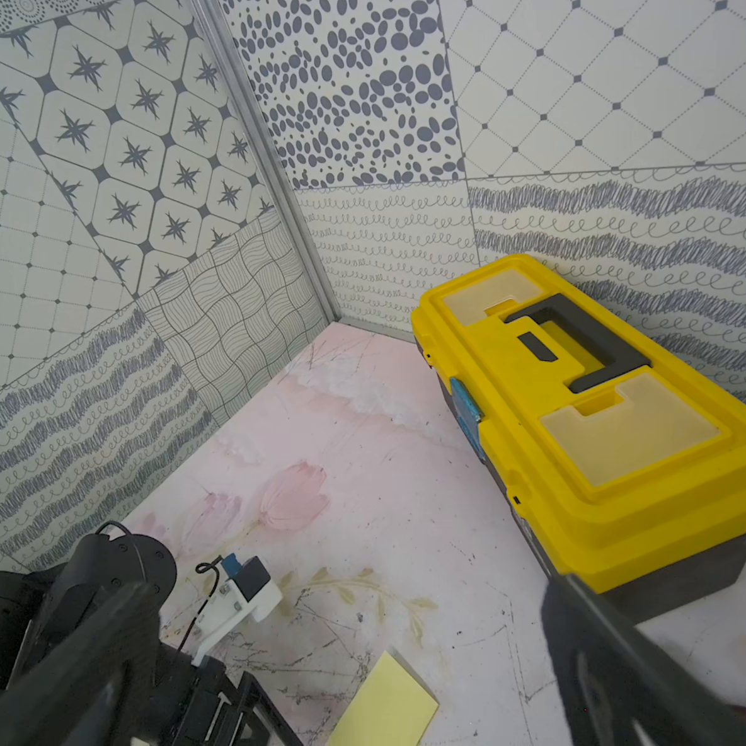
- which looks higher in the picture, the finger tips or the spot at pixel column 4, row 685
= the finger tips
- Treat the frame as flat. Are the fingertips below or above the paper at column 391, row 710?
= above
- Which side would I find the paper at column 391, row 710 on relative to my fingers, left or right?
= right
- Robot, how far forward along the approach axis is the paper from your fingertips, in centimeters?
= 15.1
